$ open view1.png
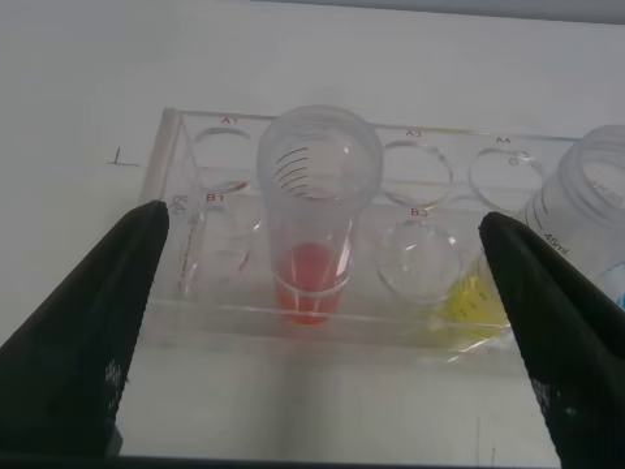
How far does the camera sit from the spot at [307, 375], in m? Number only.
0.196

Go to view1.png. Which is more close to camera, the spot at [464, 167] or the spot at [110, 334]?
spot at [110, 334]

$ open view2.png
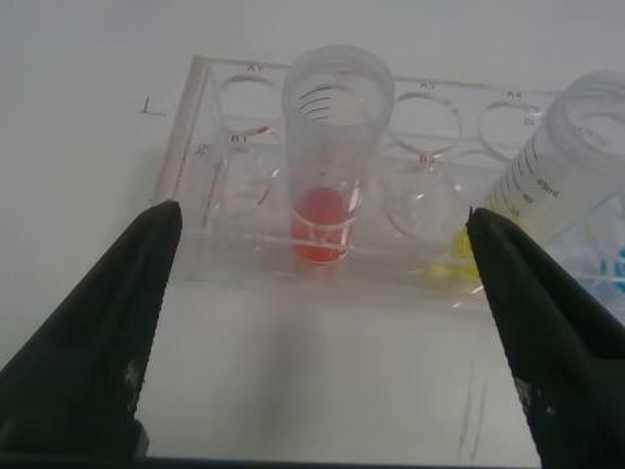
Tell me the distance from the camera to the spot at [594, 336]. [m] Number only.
0.084

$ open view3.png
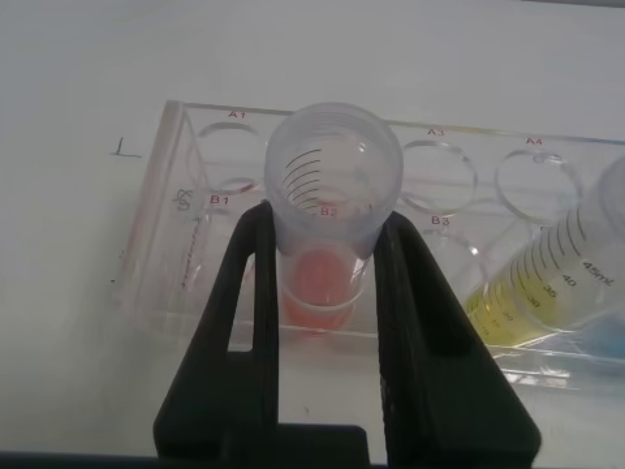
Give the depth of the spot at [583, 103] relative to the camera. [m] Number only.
0.264

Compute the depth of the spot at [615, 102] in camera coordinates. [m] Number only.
0.266

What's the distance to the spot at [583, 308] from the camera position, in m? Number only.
0.117

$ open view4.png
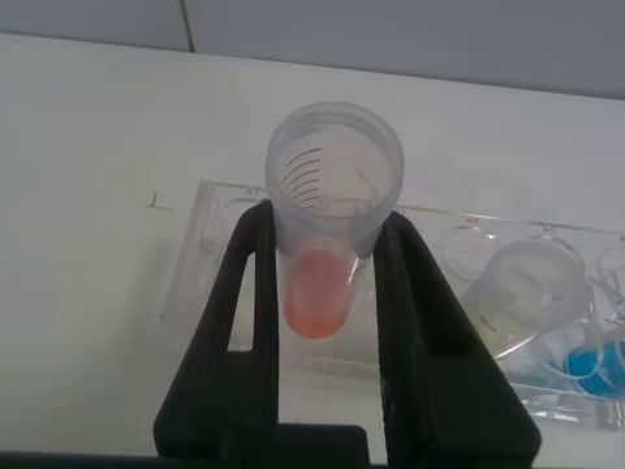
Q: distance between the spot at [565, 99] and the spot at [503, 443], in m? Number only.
0.373

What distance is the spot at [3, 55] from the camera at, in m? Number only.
0.369

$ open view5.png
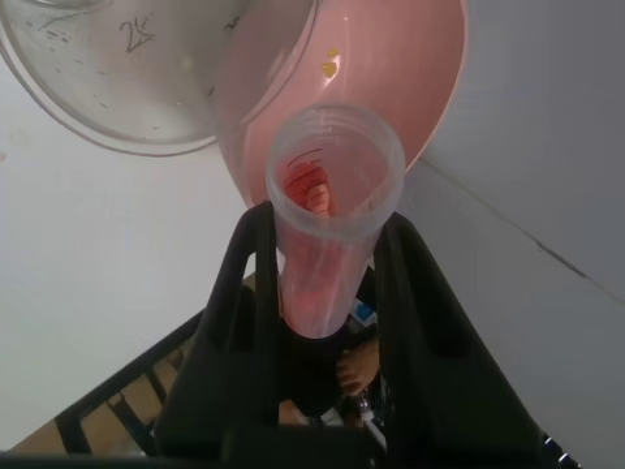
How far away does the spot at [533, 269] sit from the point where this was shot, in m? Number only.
0.404

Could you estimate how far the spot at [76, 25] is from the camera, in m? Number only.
0.171

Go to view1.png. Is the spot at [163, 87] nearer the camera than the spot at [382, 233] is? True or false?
false

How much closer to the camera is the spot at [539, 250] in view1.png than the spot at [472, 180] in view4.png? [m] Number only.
0.216

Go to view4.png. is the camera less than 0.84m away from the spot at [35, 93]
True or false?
true

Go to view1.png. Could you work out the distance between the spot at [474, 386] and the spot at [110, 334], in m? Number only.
0.172

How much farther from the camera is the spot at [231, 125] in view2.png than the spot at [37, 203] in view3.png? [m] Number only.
0.040

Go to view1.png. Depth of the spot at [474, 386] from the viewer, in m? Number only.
0.199

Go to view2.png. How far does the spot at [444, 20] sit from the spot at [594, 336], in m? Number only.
0.277

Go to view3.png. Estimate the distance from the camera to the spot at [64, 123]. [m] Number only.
0.252

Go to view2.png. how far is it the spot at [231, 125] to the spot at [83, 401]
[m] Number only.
0.222

